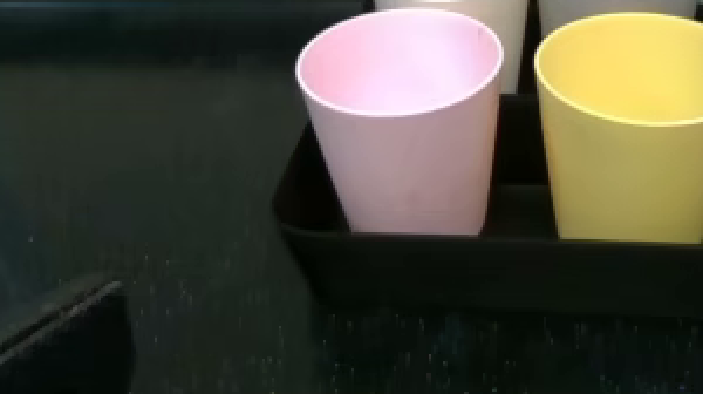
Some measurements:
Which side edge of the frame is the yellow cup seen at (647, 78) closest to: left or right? right
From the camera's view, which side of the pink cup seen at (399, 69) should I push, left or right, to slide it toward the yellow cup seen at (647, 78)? left
